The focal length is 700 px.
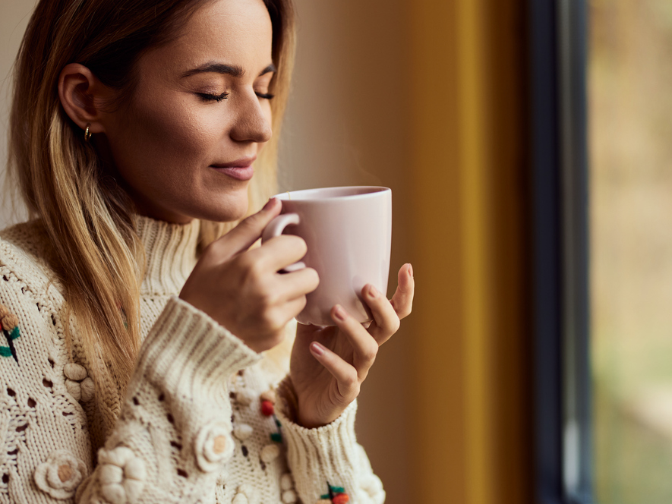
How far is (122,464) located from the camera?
0.58 meters

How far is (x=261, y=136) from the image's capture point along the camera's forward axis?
73 centimetres

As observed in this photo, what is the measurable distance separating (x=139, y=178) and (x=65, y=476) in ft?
1.03

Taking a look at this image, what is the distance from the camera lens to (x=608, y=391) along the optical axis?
133 centimetres

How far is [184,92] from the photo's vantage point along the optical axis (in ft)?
2.35

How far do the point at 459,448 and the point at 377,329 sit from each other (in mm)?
840

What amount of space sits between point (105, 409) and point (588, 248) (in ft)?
3.14

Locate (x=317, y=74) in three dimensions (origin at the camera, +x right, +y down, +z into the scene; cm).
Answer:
(-4, -38, 151)

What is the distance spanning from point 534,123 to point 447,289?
0.37 metres

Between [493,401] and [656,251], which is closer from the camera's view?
[656,251]

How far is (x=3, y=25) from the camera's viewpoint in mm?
1363

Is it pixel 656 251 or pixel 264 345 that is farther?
pixel 656 251

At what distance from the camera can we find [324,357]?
69 centimetres

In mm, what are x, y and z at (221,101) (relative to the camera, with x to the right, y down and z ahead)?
(-120, -158, 728)

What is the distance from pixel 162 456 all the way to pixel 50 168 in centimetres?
35

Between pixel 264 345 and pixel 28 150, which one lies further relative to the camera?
pixel 28 150

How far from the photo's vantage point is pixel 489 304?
1391 mm

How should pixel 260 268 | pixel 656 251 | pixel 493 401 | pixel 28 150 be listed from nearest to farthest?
pixel 260 268 < pixel 28 150 < pixel 656 251 < pixel 493 401

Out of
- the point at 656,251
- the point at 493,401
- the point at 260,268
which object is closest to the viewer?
the point at 260,268

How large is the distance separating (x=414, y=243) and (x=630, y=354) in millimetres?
493

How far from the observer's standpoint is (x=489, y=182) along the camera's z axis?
4.50 feet

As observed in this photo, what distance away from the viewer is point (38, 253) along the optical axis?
2.44 ft

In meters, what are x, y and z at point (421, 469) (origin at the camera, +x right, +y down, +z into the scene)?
(0.19, 0.50, 1.63)
